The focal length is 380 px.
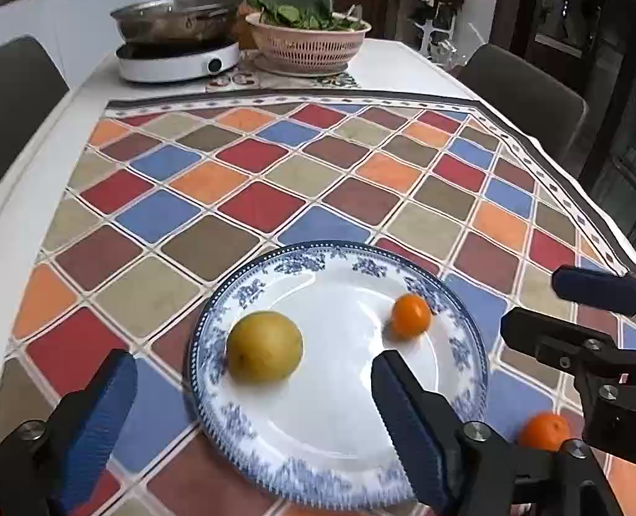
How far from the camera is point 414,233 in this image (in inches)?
14.97

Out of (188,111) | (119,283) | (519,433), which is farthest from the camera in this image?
(188,111)

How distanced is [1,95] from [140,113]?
356mm

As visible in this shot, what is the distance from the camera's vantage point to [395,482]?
20.0cm

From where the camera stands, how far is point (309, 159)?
45.9cm

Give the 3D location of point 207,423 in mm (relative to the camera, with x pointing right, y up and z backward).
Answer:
(-65, -102, -211)

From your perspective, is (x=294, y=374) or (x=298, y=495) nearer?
(x=298, y=495)

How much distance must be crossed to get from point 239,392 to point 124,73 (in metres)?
0.644

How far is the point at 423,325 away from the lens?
27.3cm

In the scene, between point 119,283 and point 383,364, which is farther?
point 119,283

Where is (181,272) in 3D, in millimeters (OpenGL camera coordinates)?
(-116, -13, -310)

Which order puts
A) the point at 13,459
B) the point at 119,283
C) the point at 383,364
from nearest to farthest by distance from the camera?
the point at 13,459, the point at 383,364, the point at 119,283

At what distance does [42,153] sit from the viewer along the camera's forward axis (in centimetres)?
42.9

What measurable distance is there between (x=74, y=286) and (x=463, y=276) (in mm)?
355

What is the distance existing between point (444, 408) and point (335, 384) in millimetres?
173

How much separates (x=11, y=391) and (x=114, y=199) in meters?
0.237

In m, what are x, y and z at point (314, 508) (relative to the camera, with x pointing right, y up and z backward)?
(0.004, -0.150, -0.194)

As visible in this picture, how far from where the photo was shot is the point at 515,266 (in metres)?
0.367

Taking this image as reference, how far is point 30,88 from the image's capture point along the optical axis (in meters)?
0.591

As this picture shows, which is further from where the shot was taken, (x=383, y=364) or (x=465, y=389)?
(x=465, y=389)

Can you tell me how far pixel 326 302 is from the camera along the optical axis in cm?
30.2

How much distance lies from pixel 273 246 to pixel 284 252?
1.04 inches

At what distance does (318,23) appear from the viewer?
69.7 cm
